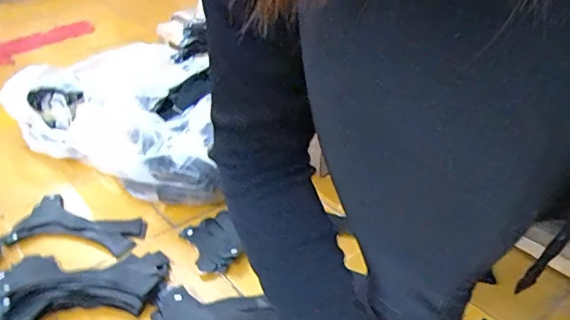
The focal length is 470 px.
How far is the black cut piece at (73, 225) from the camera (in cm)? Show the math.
Edges: (18, 222), (144, 235)
Actual span ≈ 19.2 cm
Span in the image = sqrt((144 - 18)^2 + (235 - 222)^2) = 127 px
Depth = focal length * actual span / span in the image = 470 * 19.2 / 127 = 71.1 cm
